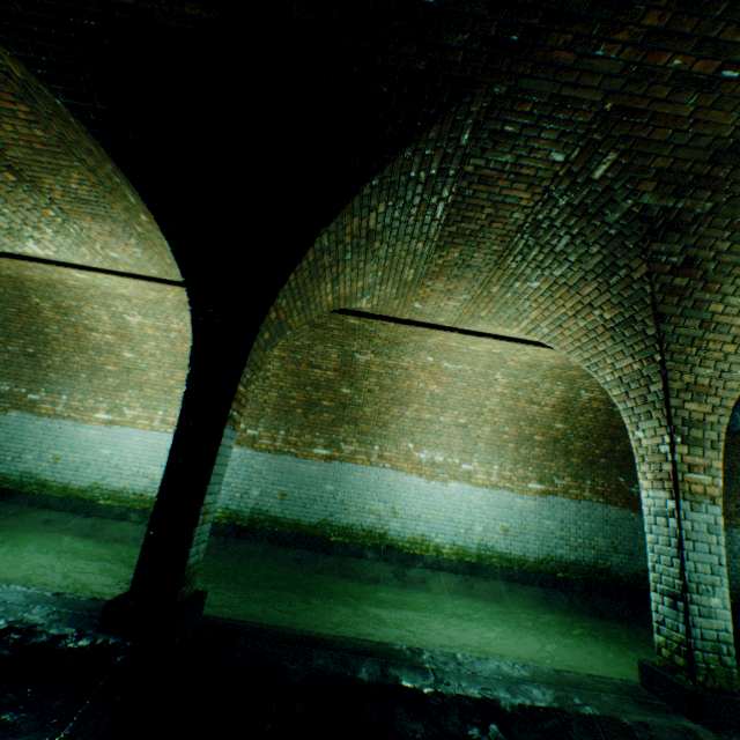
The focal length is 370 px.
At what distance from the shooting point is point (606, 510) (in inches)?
335

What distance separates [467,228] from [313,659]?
4475 mm

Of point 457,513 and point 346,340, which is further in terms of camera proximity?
point 457,513

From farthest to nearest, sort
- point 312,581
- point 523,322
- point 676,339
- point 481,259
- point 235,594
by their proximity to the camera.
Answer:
point 312,581 → point 235,594 → point 523,322 → point 481,259 → point 676,339

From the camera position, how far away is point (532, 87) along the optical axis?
2.58 m

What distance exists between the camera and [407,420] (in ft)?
28.3

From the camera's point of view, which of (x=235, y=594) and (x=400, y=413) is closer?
(x=235, y=594)

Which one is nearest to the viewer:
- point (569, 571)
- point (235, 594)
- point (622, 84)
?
point (622, 84)

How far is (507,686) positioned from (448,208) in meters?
4.54

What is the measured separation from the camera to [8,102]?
3.51 meters

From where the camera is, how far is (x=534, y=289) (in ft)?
15.7

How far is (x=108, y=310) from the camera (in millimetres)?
7891

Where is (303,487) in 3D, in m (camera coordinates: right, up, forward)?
(-1.48, -2.62, 8.25)

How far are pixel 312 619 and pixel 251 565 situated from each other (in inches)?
84.3

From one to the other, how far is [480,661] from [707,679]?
76.5 inches

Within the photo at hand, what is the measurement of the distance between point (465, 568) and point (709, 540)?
5150mm

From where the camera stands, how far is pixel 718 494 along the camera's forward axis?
3.73 m

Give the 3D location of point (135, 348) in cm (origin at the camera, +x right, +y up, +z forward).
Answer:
(-529, 48, 837)

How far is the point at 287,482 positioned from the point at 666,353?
7141mm

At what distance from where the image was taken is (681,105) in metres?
2.55

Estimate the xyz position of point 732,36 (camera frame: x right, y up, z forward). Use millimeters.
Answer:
(2116, 1948, 2160)

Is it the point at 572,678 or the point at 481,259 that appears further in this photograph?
the point at 481,259

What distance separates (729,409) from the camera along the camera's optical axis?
3.88m
